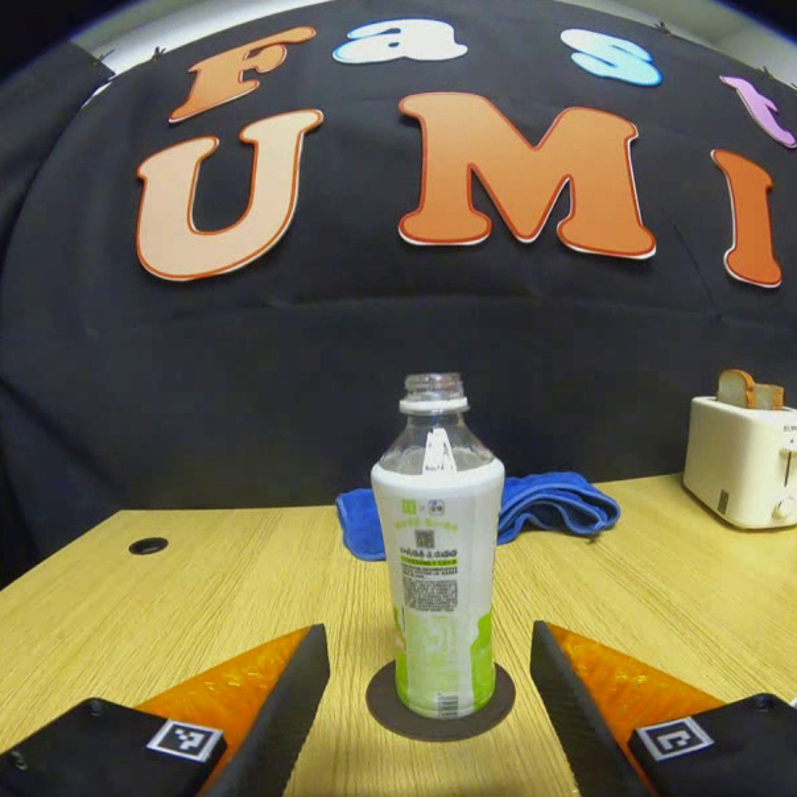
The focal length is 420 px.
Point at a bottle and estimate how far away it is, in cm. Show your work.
Pixel: (438, 550)
Opposite edges: (383, 542), (495, 549)
Size in pixels = sqrt((495 - 383)^2 + (549 - 542)^2) = 112 px
True size: about 4.8 cm
Distance = focal length * true size / size in pixels = 420 * 4.8 / 112 = 18.0 cm
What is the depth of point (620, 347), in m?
0.526
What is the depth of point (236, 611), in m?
0.331
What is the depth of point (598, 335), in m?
0.522
